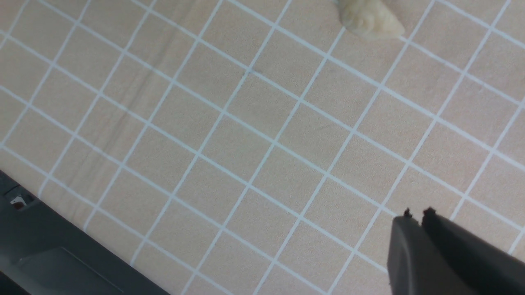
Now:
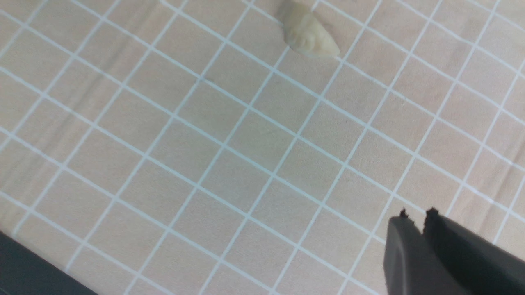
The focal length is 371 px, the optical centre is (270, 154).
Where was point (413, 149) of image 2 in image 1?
[491, 144]
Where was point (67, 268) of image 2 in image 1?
[132, 263]
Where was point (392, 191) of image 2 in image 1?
[463, 193]
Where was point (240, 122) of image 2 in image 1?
[291, 117]
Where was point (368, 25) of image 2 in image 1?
out of view
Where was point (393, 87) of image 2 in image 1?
[469, 71]
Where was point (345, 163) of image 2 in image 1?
[409, 161]
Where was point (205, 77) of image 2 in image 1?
[253, 68]
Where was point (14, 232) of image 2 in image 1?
[84, 227]
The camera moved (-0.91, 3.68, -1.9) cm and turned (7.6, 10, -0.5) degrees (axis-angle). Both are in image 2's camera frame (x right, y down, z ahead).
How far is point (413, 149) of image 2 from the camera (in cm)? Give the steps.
Match in image 1: (491, 144)
Lens distortion: small
With the camera's turn undone = (491, 144) rotated by (-7.6, -10, 0.5) degrees = (411, 194)
Parallax in y = 194 − 149 = 45 px
Pixels from centre = 194 − 154 = 40 px
Depth = (focal length × move down − pixels from centre × move ahead) ÷ parallax = (371 × 3.68 − 40 × (-1.9)) ÷ 45 = (1365.28 − (-76)) ÷ 45 = 1441.28 ÷ 45 = 32.0 cm
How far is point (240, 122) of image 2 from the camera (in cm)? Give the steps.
Match in image 1: (291, 117)
Lens distortion: small
With the camera's turn undone = (291, 117) rotated by (-7.6, -10, 0.5) degrees = (226, 166)
Parallax in y = 166 − 122 = 44 px
Pixels from centre = 166 − 154 = 12 px
Depth = (focal length × move down − pixels from centre × move ahead) ÷ parallax = (371 × 3.68 − 12 × (-1.9)) ÷ 44 = (1365.28 − (-22.8)) ÷ 44 = 1388.08 ÷ 44 = 31.5 cm
